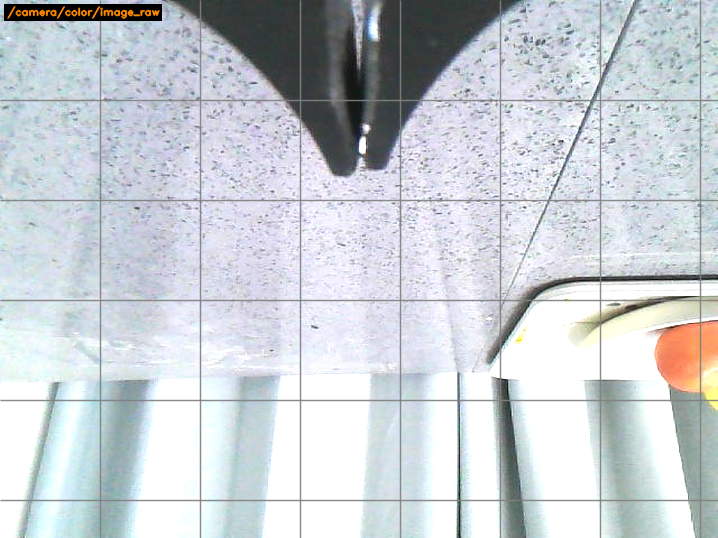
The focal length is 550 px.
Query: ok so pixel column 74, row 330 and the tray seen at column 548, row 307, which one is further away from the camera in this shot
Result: pixel column 74, row 330
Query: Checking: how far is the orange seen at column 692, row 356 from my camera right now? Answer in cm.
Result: 45.9 cm
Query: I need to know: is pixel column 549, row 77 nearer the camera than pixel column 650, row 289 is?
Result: yes
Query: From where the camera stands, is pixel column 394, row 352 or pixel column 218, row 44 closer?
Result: pixel column 218, row 44
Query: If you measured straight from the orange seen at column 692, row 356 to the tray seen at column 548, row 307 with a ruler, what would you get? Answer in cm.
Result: 12.9 cm
